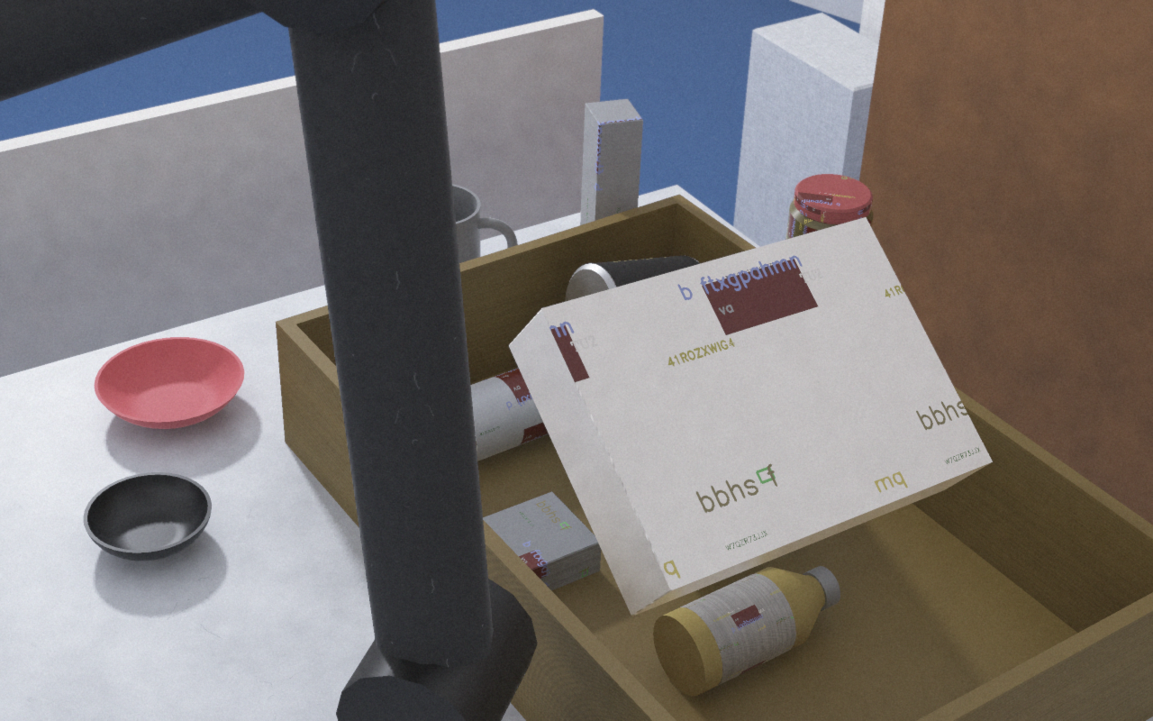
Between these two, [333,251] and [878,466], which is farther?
[878,466]

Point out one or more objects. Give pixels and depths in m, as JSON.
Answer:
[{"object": "bowl", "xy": [169, 381], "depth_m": 1.486}]

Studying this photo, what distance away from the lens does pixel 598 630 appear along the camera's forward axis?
1.252m

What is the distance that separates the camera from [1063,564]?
1258 millimetres

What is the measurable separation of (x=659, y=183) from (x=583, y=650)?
7.926ft

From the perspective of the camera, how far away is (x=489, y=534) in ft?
3.795

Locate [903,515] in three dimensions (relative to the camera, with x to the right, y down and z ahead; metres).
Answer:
(0.260, 0.124, 1.371)

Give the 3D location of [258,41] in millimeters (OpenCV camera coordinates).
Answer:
(-720, -722, 3907)

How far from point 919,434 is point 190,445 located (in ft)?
1.954

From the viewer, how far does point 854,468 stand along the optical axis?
118.6 centimetres

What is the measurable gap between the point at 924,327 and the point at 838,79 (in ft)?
3.126

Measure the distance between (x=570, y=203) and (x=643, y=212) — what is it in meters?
0.463

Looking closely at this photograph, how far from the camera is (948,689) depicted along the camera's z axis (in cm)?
121.5

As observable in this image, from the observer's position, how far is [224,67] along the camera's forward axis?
3.794m

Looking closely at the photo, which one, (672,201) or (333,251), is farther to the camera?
(672,201)

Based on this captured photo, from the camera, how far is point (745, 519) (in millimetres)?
1133

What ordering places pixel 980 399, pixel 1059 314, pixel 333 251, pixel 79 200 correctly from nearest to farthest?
pixel 333 251
pixel 79 200
pixel 1059 314
pixel 980 399

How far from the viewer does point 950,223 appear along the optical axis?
187.0cm
